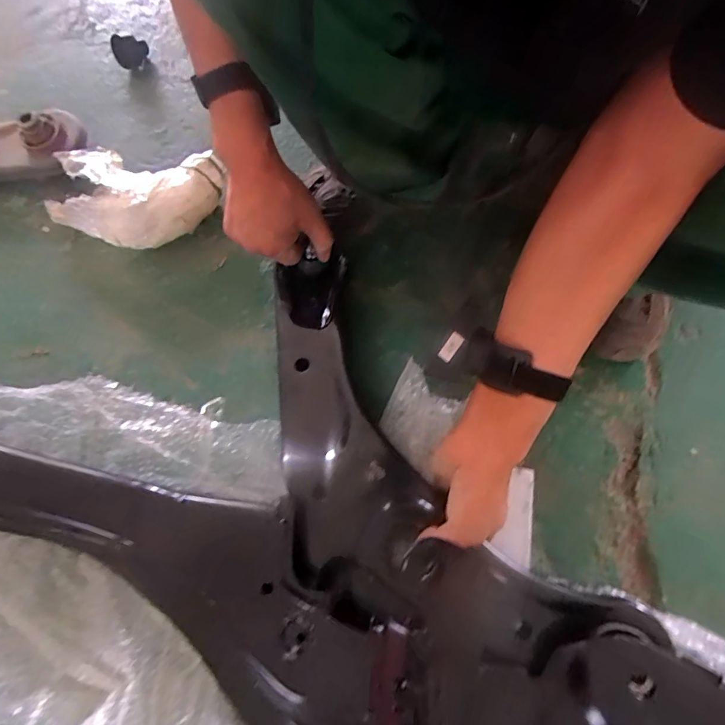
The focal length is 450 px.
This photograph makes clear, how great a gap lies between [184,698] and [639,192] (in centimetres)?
54.9

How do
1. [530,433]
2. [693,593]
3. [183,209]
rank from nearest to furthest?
1. [530,433]
2. [693,593]
3. [183,209]

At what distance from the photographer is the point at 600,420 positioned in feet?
1.68

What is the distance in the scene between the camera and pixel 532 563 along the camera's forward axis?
0.46 meters

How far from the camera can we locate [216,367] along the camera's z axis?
535 millimetres

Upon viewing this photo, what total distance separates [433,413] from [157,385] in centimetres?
32.2

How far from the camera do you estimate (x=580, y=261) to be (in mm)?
321

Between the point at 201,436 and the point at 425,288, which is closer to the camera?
the point at 201,436

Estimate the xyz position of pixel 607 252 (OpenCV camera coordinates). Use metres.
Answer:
(0.165, -0.074, 0.313)

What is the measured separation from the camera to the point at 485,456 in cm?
36.4

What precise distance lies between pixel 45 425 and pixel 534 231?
0.52 metres

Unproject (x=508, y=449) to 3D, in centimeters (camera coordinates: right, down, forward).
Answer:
(11.4, 6.8, 35.9)

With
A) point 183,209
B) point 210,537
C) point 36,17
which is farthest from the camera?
point 36,17

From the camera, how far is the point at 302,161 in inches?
24.86

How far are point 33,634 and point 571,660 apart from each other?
0.48 metres

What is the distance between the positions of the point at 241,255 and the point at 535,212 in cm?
36.6

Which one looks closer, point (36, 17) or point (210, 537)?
point (210, 537)

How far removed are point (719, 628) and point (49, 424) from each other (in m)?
0.71

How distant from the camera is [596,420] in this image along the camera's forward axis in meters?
0.51

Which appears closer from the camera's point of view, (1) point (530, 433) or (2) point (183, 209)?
(1) point (530, 433)

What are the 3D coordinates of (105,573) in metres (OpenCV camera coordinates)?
(-0.259, 0.212, 0.447)

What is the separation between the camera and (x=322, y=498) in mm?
438

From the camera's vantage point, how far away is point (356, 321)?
0.55 meters
